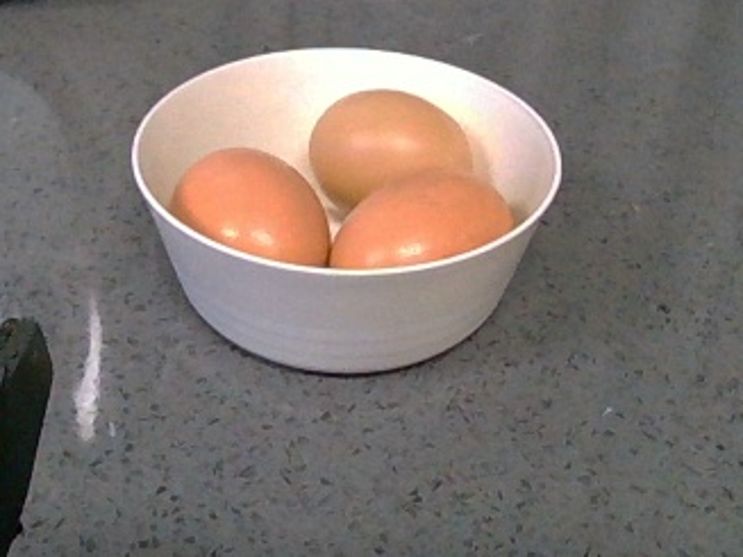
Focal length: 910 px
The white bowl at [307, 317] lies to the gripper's left.
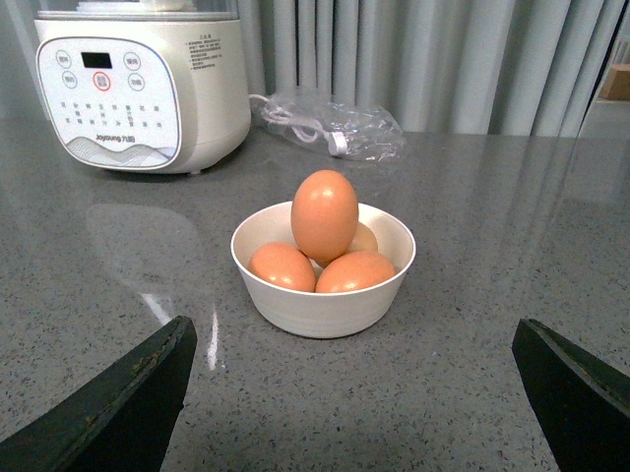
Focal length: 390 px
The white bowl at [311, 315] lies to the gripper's left.
